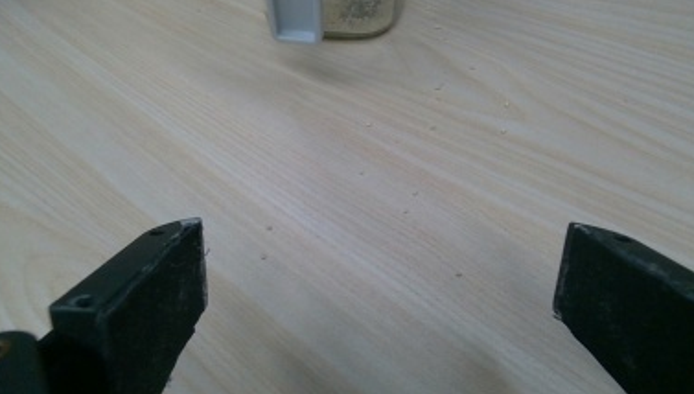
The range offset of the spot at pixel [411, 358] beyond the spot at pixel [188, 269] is 3.3 cm.
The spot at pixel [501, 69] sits 19.2 cm from the camera.
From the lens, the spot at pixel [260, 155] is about 16.2 cm away.
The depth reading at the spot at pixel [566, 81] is 18.5 cm.
